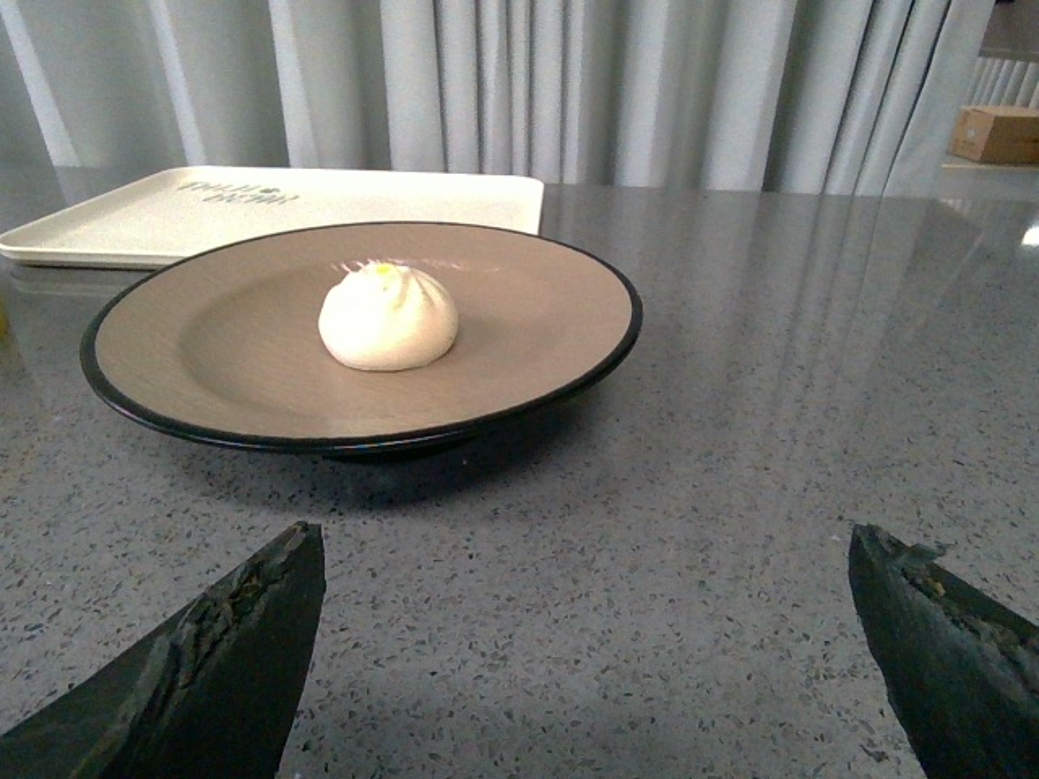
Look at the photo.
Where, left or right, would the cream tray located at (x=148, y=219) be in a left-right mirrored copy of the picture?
right

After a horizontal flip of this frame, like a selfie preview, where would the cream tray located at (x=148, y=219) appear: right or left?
right

